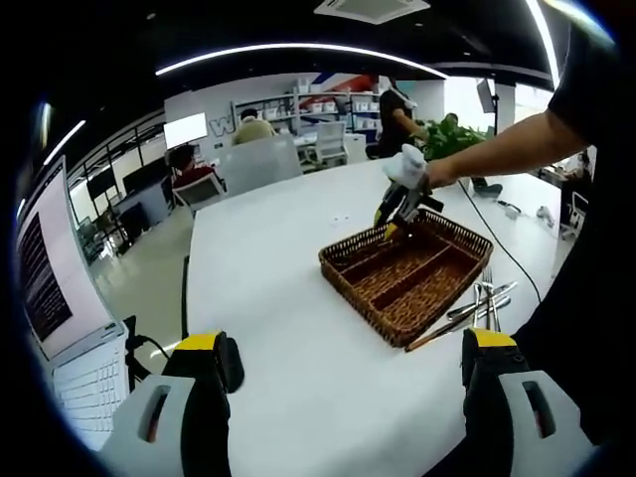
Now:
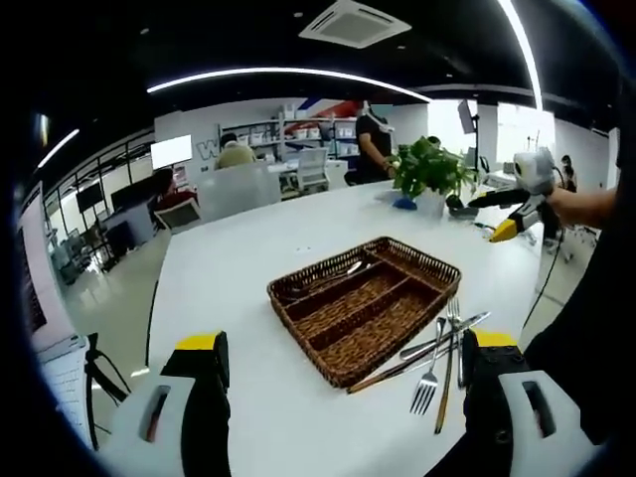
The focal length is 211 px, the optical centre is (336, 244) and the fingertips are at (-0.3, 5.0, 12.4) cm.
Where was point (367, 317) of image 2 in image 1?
[414, 282]
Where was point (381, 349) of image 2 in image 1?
[430, 311]
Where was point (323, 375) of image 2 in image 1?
[382, 334]
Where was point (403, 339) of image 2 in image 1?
[448, 302]
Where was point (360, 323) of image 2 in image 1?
[409, 287]
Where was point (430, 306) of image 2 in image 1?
[471, 273]
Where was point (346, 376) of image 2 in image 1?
[409, 333]
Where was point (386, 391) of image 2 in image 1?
[437, 349]
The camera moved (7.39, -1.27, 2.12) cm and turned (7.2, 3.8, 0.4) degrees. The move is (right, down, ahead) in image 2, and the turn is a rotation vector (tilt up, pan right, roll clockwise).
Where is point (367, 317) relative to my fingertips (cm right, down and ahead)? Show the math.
In image 1: (414, 282)
Lens distortion: too large to triangulate
Depth: about 36.3 cm
Right of the camera: about 5.6 cm
Down from the camera: about 13.1 cm
Offset = (right, down, depth) - fingertips = (5.6, 13.1, 36.3) - (-0.3, 5.0, 12.4) = (5.9, 8.1, 23.9) cm
Would closing now pinch that exact spot? no
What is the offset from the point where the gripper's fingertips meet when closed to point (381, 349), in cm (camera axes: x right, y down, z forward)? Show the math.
In image 1: (430, 311)
Lens distortion: too large to triangulate
Depth: about 26.2 cm
Right of the camera: about 6.2 cm
Down from the camera: about 14.5 cm
Offset = (right, down, depth) - fingertips = (6.2, 14.5, 26.2) - (-0.3, 5.0, 12.4) = (6.5, 9.5, 13.8) cm
Would closing now pinch that exact spot? no
